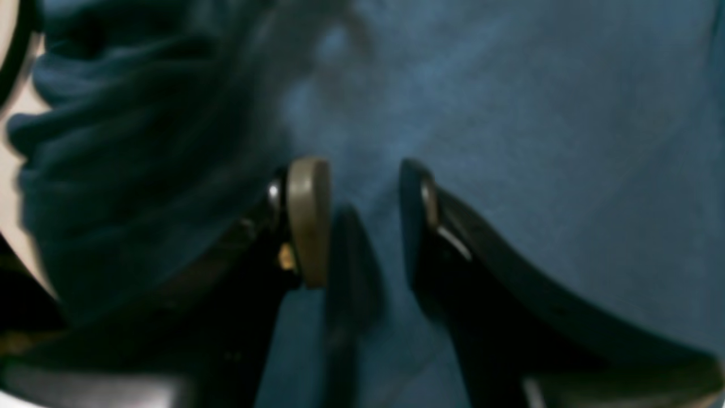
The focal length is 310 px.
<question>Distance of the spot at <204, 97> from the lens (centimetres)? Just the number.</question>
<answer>12.8</answer>
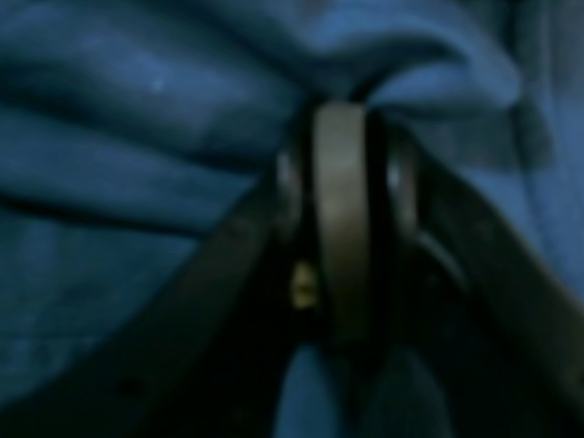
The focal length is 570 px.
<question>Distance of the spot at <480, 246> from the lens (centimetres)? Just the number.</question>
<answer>7.7</answer>
